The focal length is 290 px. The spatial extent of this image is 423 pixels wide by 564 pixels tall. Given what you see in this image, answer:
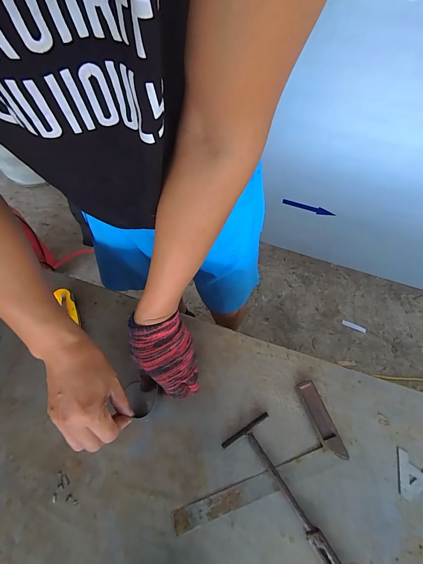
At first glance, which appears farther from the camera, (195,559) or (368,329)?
(368,329)

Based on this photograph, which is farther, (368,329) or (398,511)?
(368,329)

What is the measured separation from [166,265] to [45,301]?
146 millimetres

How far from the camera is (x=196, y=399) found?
446 mm

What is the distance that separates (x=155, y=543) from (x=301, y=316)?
41.38 inches

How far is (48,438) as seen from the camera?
1.383 feet

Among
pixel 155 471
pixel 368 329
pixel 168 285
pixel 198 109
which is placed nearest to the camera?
pixel 198 109

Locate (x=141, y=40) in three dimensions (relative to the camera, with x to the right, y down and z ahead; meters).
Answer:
(-0.040, -0.137, 0.164)

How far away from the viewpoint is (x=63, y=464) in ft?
1.337

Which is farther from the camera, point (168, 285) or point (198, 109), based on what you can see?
point (168, 285)

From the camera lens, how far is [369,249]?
4.359 feet

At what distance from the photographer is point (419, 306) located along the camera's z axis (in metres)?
1.320

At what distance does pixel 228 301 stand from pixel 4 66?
59.3cm

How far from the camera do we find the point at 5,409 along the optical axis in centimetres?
43.8

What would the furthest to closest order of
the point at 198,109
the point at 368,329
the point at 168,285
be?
1. the point at 368,329
2. the point at 168,285
3. the point at 198,109

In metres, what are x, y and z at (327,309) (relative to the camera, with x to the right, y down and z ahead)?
(0.527, 0.123, 1.321)

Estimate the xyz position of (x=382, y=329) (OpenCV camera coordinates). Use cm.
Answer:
(74.9, 20.7, 127.7)

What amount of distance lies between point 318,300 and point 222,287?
0.812 meters

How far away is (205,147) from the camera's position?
0.865ft

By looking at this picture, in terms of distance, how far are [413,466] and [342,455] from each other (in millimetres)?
100

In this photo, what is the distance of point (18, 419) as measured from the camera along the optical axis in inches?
17.02

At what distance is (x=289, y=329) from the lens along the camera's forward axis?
127.7 cm

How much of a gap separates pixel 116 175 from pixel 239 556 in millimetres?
474
